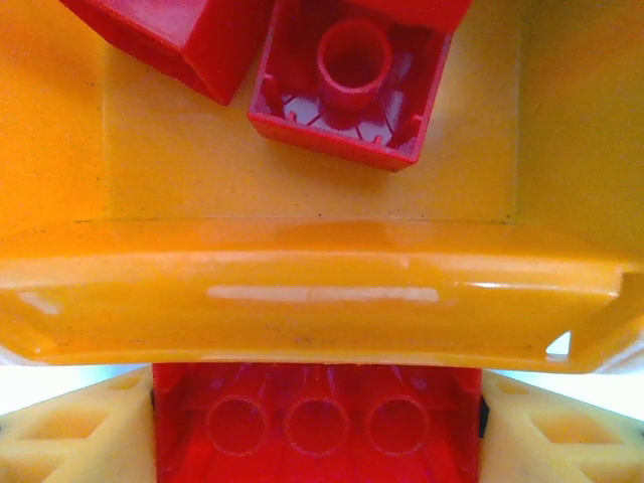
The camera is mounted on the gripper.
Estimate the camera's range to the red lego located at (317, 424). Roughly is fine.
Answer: I'd say 7 cm.
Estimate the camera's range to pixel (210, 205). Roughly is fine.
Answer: I'd say 10 cm.
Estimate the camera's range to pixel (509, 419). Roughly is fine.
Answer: I'd say 7 cm.
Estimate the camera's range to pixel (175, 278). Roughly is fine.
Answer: I'd say 6 cm.
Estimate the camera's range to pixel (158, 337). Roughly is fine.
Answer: I'd say 6 cm.
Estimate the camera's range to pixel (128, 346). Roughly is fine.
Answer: I'd say 7 cm.
